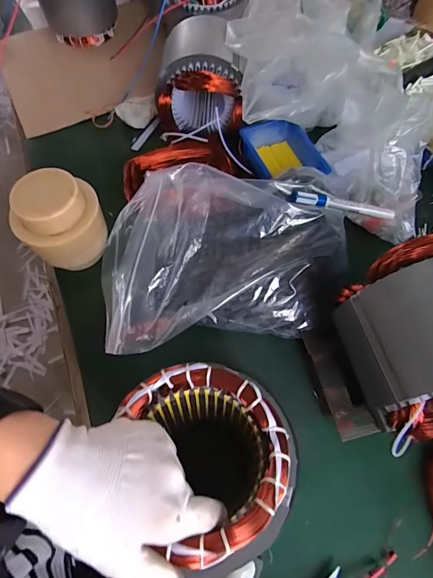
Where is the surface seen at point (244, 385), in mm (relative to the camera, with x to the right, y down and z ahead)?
(23, 79, 296)

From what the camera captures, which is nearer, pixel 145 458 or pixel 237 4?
pixel 145 458

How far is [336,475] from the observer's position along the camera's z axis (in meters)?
0.42

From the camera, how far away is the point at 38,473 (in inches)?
8.19

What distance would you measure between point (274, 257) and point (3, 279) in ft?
4.81

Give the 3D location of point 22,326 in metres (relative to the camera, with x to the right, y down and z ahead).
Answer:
(-0.750, 0.143, 1.391)

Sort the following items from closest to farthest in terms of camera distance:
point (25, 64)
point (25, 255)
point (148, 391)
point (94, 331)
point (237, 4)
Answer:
point (148, 391), point (94, 331), point (237, 4), point (25, 64), point (25, 255)

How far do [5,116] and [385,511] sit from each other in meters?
2.46

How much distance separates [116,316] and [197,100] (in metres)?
0.40

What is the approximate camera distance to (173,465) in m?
0.23

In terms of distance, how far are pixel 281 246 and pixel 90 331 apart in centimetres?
30.6

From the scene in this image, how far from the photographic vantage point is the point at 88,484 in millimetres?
212

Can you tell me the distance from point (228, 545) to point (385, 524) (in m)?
0.25

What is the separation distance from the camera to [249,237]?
455 millimetres

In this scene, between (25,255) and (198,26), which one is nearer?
(198,26)

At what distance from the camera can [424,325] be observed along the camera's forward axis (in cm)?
31.4

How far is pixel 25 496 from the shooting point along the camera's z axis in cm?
20.7

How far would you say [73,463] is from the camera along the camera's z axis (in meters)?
0.22

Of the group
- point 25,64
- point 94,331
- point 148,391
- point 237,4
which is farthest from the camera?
point 25,64

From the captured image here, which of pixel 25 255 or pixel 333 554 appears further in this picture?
pixel 25 255

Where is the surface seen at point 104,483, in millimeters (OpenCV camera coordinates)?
(-66, 115, 214)

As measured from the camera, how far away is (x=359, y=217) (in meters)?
0.55

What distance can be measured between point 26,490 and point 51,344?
128.2cm
